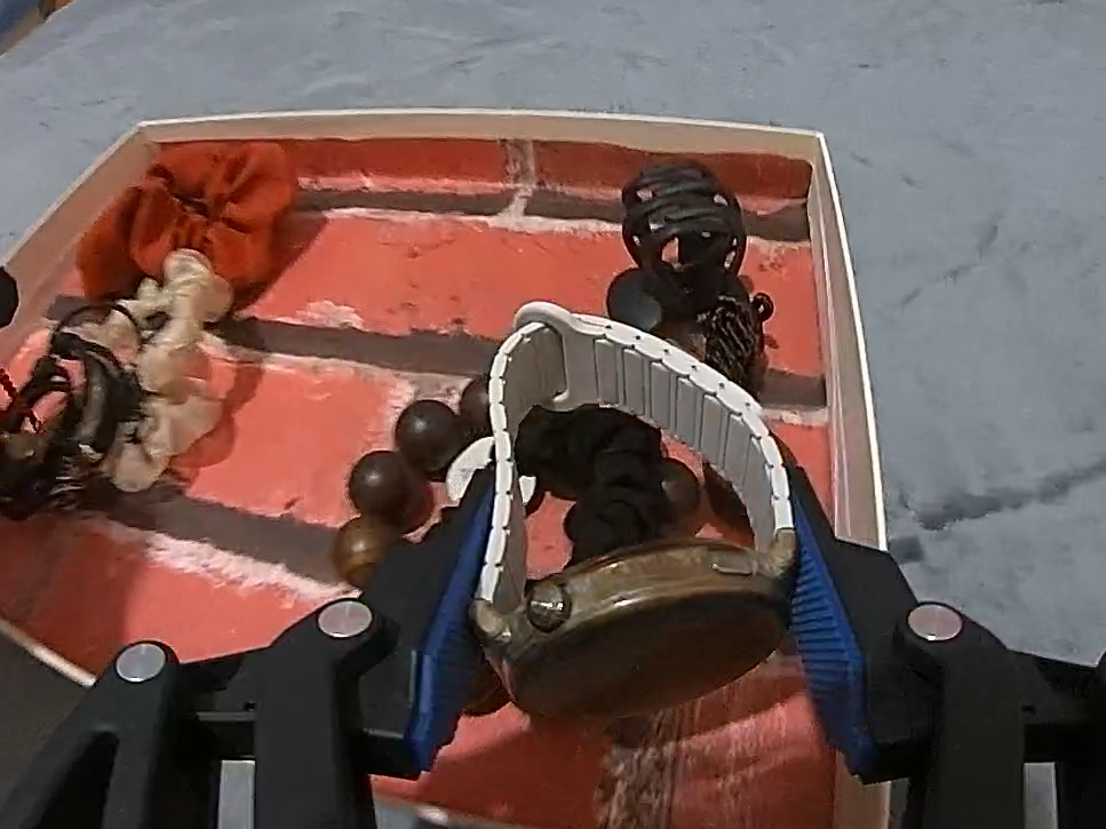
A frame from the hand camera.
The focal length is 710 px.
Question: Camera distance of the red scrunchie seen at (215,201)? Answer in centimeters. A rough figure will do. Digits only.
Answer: 24

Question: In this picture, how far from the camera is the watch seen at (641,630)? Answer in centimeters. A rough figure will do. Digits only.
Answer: 9

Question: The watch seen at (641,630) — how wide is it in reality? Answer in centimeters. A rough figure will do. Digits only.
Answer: 5

